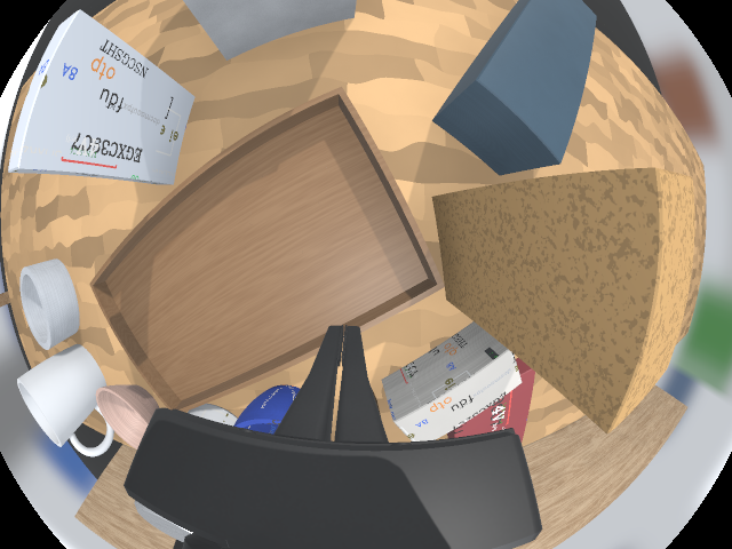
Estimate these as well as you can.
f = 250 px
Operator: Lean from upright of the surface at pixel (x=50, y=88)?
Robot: Approximately 0°.
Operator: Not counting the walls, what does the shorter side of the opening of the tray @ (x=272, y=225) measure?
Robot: Approximately 13 cm.
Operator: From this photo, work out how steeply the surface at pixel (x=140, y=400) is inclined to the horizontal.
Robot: Approximately 63°.
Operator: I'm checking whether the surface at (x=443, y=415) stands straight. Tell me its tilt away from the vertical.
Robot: Approximately 90°.
